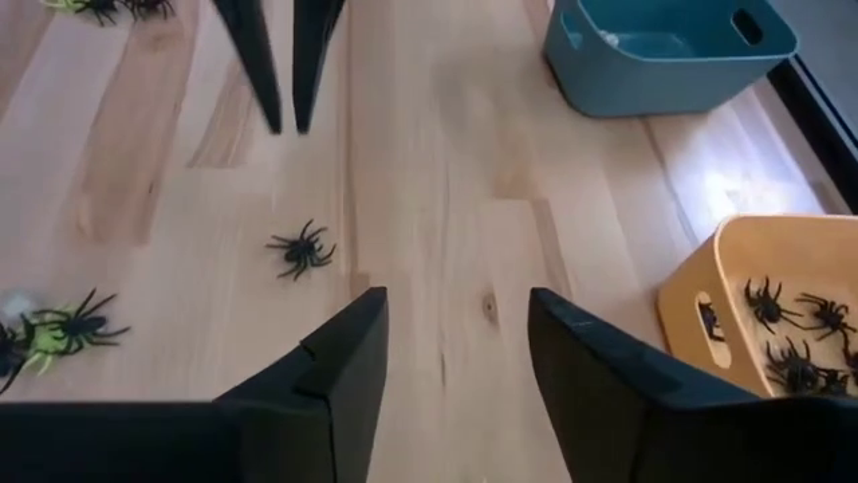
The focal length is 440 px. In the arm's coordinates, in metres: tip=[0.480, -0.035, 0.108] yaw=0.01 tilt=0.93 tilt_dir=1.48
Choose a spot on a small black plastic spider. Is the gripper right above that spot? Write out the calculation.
Small black plastic spider: pixel (770, 313)
Where the gripper would land: (417, 401)
Offset right in the picture ≈ 0.200 m
Offset up in the picture ≈ 0.053 m
Picture right, in the arm's axes = (cos(yaw), sin(yaw)) = (cos(0.01), sin(0.01)) = (1.000, 0.010)
Picture up, in the arm's axes = (-sin(yaw), cos(yaw)) = (-0.010, 1.000)
Move = offset right * picture right + offset up * picture up = 0.200 * (1.000, 0.010) + 0.053 * (-0.010, 1.000) = (0.199, 0.055) m
Target = tip + move = (0.480, -0.035) + (0.199, 0.055) = (0.679, 0.020) m
Distance to move = sqrt(0.199^2 + 0.055^2) = 0.206 m
Lined up (within 0.02 m)? 0.206 >= 0.02, so no
